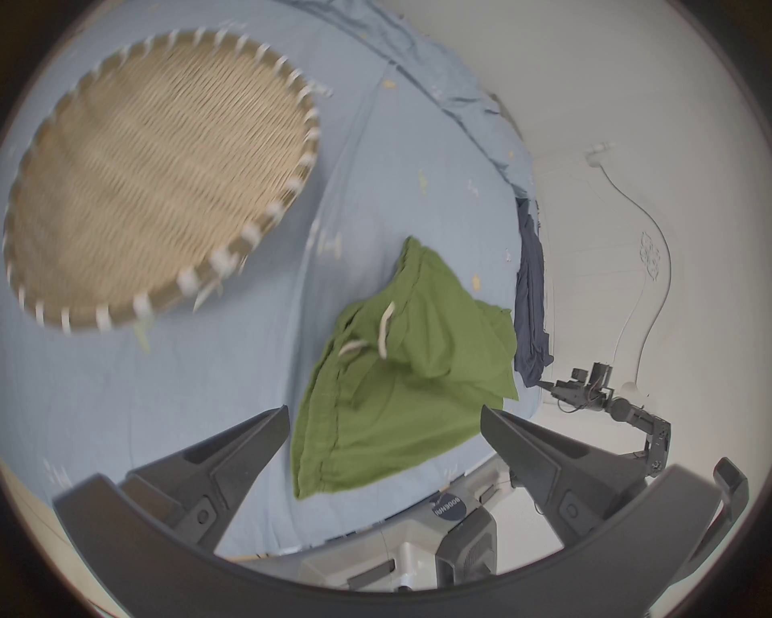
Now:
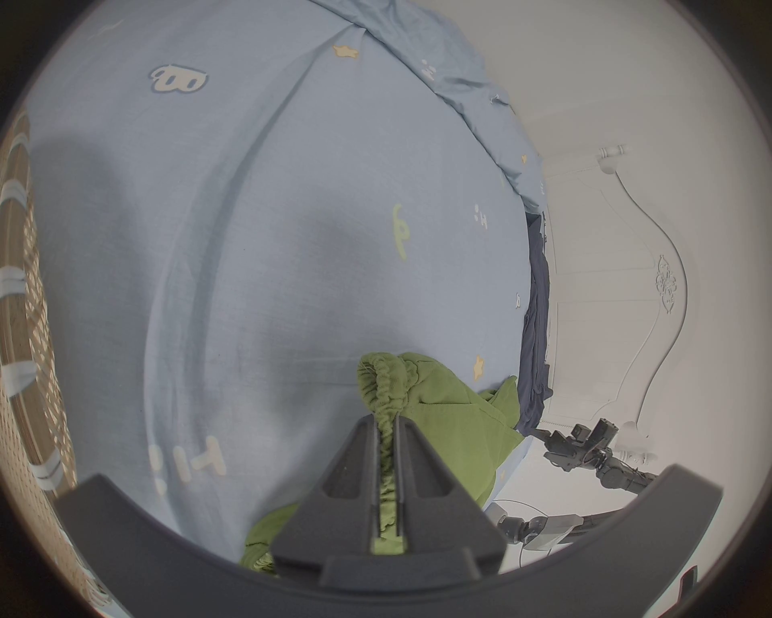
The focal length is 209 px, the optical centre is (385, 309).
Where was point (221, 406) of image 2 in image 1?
[347, 222]
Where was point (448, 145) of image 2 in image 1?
[449, 142]
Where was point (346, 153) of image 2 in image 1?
[396, 140]
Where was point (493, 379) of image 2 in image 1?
[489, 299]
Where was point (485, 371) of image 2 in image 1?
[481, 288]
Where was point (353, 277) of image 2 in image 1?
[402, 193]
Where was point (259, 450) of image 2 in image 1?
[358, 252]
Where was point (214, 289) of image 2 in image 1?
[350, 177]
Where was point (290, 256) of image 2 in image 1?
[377, 176]
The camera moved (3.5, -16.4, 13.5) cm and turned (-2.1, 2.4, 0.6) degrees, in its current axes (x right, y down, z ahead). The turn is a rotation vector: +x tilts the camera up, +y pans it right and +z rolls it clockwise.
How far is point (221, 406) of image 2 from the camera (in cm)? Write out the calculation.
Same point in image 1: (347, 222)
Lens distortion: too large to triangulate
Depth ≈ 9.1 cm
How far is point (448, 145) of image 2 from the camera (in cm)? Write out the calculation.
Same point in image 1: (449, 142)
Lens distortion: too large to triangulate
Depth ≈ 26.0 cm
